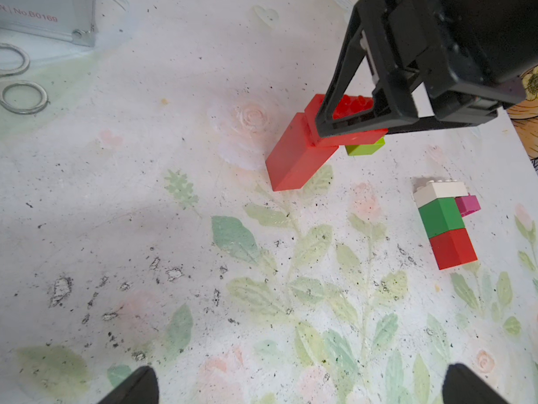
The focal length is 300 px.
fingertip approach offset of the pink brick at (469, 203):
0.29 m
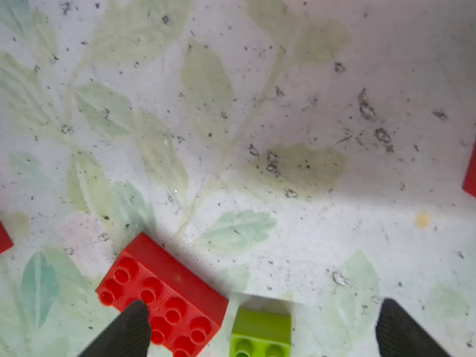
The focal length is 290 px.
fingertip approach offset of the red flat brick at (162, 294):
0.04 m
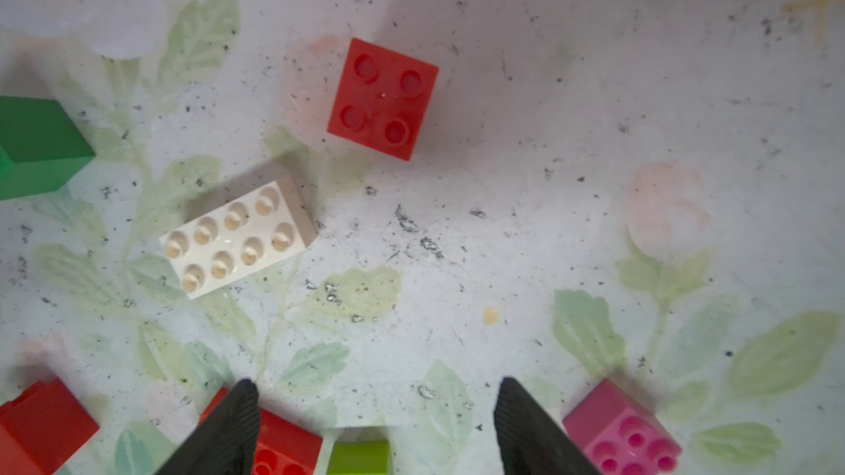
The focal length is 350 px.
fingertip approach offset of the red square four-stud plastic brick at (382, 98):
0.06 m
